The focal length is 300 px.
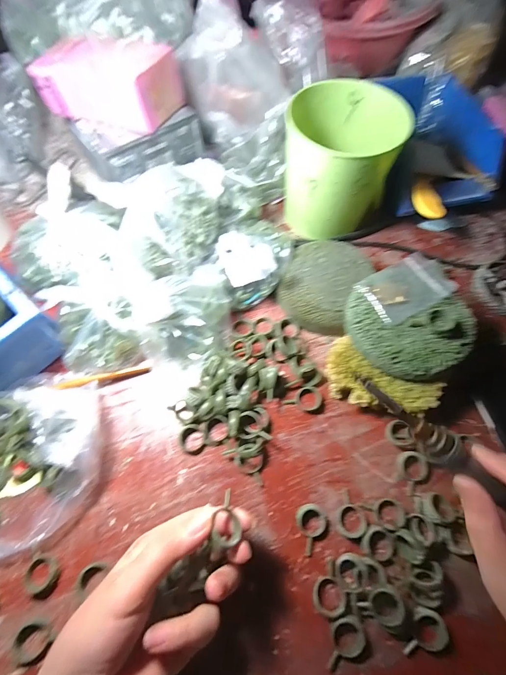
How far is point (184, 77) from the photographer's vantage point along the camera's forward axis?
324 mm

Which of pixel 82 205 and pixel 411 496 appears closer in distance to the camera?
pixel 411 496

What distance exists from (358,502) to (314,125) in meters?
0.40

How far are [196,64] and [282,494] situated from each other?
0.43 m

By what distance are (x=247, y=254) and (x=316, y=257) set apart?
0.07 m

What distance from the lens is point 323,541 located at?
247mm

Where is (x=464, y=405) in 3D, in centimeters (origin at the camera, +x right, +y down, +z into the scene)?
(20.5, 6.6, 29.3)

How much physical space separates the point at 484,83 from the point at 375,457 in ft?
1.78

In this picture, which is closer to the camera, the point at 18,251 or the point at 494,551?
the point at 494,551

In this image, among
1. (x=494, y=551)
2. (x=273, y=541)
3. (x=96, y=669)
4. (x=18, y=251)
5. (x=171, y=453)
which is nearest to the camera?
(x=96, y=669)

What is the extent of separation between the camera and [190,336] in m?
0.29

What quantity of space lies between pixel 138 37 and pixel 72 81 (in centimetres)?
10.4

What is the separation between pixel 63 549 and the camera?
0.791 feet

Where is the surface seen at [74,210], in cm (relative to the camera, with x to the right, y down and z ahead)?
(-18.7, -13.3, 31.6)

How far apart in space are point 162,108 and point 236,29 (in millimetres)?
100

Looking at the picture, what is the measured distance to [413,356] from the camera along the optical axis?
0.811 feet

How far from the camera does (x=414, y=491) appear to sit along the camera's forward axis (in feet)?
0.85

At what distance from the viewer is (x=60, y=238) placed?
310 millimetres

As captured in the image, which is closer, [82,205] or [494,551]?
[494,551]

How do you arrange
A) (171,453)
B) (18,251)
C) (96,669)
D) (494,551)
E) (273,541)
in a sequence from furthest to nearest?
1. (18,251)
2. (171,453)
3. (273,541)
4. (494,551)
5. (96,669)

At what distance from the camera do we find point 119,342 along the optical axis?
281 mm

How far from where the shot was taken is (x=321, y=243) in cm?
33.0

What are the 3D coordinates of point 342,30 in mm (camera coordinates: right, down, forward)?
(119, -405, 398)
